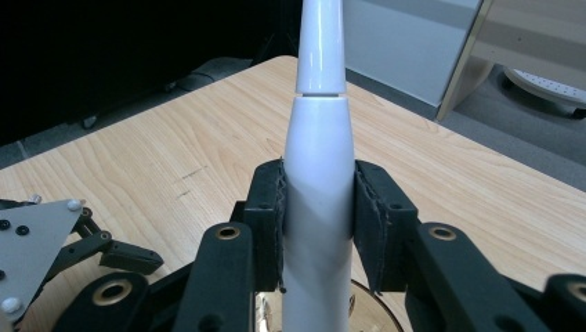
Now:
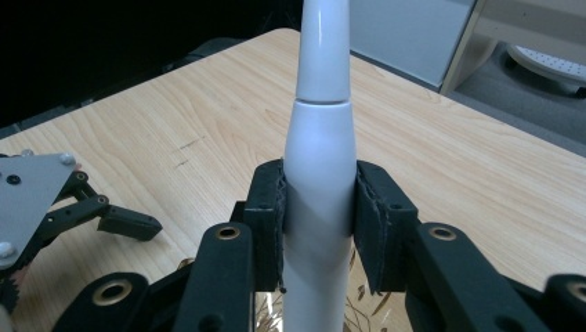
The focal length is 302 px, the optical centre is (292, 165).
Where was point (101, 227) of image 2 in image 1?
[103, 262]
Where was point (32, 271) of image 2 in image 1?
[32, 308]
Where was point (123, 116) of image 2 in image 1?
[127, 144]
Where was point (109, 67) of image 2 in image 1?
[113, 85]
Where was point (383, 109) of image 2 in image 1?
[382, 139]
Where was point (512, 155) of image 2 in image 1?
[509, 187]
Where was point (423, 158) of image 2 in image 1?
[422, 190]
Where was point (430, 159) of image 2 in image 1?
[429, 191]
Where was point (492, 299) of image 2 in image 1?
on the gripper
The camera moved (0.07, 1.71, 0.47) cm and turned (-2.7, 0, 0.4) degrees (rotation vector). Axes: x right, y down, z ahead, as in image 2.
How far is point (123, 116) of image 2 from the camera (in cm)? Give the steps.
In image 1: (127, 144)
Lens distortion: small
Without the rotation = (127, 144) rotated by (2.7, 0, -0.4) degrees = (126, 131)
Disparity in y = 131 - 116 = 15 px
Pixels from centre = 131 - 165 = -34 px
Depth = (focal length * move down - pixels from centre * move ahead) / disparity = (302 * 1.71 - (-34) * 0.47) / 15 = (516.42 - (-15.98)) / 15 = 532.4 / 15 = 35.5 cm
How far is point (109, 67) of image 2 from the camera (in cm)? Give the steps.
In image 1: (113, 85)
Lens distortion: small
Without the rotation = (113, 85) rotated by (2.7, 0, -0.4) degrees = (110, 71)
Disparity in y = 71 - 67 = 4 px, too small to triangulate
Estimated depth ≈ 125.1 cm
